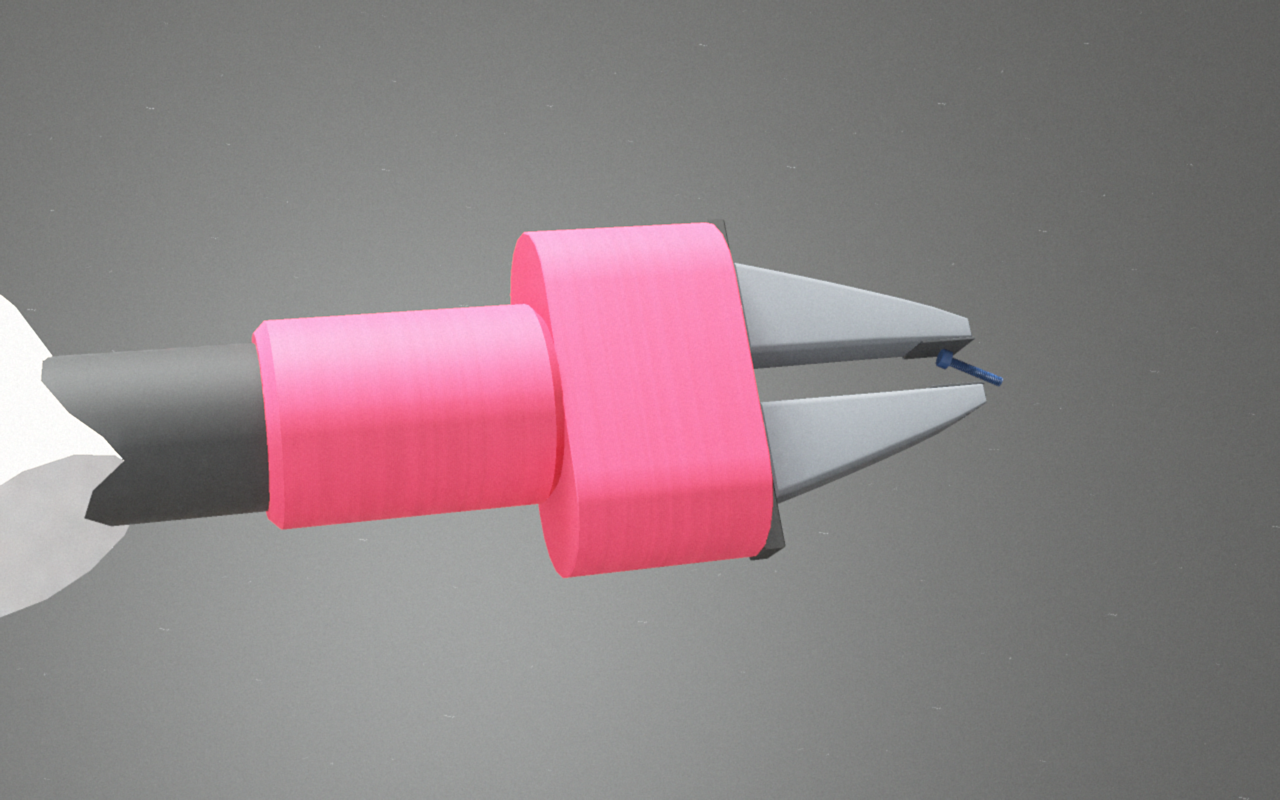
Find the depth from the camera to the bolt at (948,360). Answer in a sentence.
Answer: The z-distance from the camera to the bolt at (948,360) is 0.482 meters.
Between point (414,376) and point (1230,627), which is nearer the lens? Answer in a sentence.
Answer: Comparing how far point (1230,627) and point (414,376) are from the camera, the nearer is point (414,376).
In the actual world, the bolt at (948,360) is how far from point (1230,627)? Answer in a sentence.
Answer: The vector from the bolt at (948,360) to point (1230,627) has a length of 0.995 meters.
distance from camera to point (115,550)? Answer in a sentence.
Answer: From the viewpoint of this photo, point (115,550) is 1.383 meters away.
